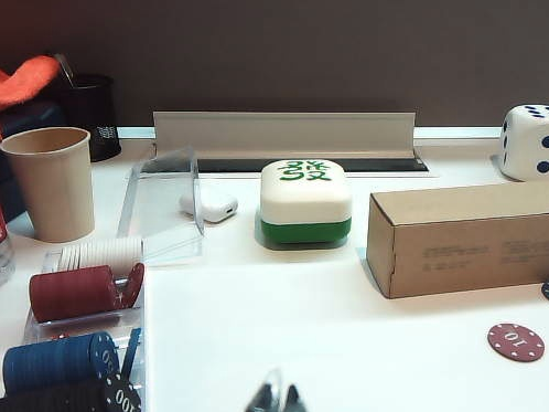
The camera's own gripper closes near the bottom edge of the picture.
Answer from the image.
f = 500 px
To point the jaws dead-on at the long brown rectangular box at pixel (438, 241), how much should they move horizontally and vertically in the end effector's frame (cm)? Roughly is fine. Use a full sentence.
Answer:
To line the gripper up with the long brown rectangular box at pixel (438, 241) in its own frame, it should move 9 centimeters right and 14 centimeters down.
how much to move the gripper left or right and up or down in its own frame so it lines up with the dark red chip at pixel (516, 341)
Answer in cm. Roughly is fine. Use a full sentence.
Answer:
The alignment correction needed for the dark red chip at pixel (516, 341) in the gripper's frame is 14 centimeters right and 18 centimeters down.
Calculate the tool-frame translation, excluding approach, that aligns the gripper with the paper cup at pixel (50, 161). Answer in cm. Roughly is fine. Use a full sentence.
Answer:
The sideways and vertical offset from the gripper's axis to the paper cup at pixel (50, 161) is 24 centimeters left and 10 centimeters down.
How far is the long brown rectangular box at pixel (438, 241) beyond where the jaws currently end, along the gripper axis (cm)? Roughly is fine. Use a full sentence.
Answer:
Counting only the direction the gripper points, the long brown rectangular box at pixel (438, 241) is ahead of the jaw tips by 27 centimeters.
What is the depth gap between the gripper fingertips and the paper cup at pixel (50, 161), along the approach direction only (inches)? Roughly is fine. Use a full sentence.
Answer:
Depth-wise, along the approach, the paper cup at pixel (50, 161) lies in front of the fingers by 13 inches.
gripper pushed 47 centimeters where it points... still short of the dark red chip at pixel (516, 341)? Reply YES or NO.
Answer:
NO
